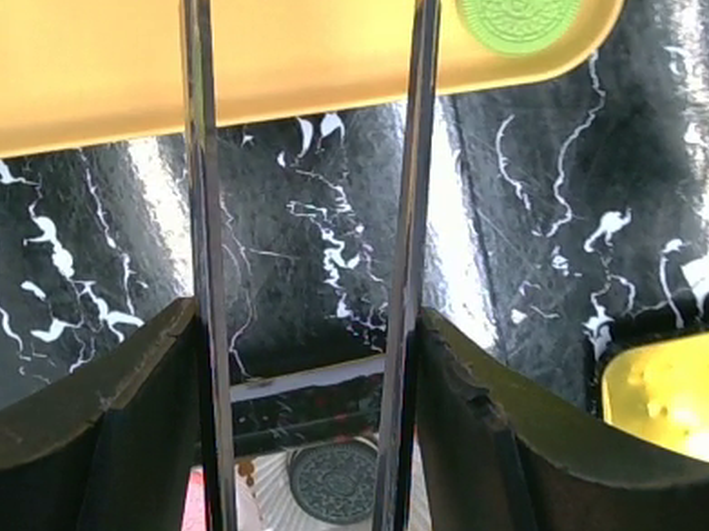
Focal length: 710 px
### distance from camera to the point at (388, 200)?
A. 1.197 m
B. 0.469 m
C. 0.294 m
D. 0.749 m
C

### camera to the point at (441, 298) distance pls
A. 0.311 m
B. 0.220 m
A

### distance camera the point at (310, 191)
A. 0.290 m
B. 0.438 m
A

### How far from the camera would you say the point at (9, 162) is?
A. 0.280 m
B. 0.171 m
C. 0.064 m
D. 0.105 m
A

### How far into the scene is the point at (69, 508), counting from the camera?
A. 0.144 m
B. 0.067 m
B

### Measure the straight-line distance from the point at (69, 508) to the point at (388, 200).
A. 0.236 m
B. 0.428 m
A

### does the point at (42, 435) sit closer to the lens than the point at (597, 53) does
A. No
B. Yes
B

